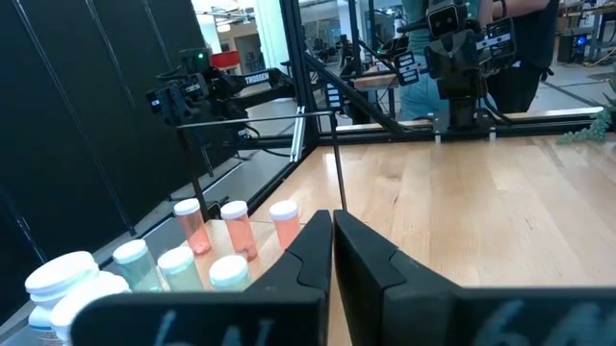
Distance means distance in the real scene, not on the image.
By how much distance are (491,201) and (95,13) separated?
2.627 metres

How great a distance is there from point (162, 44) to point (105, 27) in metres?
0.483

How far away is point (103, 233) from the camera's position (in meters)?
2.135

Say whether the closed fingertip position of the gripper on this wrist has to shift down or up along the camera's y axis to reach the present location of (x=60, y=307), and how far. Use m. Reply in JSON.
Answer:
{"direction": "down", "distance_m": 0.063}

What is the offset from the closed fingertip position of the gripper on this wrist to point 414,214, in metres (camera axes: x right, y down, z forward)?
(0.137, 0.040, 0.326)

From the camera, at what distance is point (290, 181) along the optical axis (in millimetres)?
620

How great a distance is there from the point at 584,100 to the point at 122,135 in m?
4.226

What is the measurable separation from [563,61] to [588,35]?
55.5 centimetres

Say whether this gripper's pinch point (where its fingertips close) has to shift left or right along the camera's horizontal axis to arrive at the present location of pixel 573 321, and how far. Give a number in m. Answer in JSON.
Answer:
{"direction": "right", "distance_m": 0.020}

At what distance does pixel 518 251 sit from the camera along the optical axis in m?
0.335

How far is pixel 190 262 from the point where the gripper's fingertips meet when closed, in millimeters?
192

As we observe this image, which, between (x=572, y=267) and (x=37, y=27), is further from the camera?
(x=37, y=27)

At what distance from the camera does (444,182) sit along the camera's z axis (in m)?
0.509

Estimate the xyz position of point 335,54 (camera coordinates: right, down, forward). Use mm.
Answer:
(201, -902, 2368)

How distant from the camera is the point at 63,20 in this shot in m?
1.915

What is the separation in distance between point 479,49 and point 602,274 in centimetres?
37.1

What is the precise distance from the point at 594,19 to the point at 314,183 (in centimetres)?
601.3

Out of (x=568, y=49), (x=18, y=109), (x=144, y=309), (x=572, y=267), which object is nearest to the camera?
(x=144, y=309)

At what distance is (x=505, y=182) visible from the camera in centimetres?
47.8

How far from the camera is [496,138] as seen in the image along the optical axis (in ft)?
2.144

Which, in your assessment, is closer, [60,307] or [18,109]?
[60,307]

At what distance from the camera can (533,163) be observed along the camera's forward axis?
0.521m

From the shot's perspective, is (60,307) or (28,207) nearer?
(60,307)

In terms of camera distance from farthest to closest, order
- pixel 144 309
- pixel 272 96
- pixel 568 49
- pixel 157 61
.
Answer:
1. pixel 568 49
2. pixel 157 61
3. pixel 272 96
4. pixel 144 309

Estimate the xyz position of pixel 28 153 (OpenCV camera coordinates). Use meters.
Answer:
(-1.574, -0.110, 1.733)

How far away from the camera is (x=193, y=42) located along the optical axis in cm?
292.8

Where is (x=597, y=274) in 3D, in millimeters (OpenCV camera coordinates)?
(271, 96, 291)
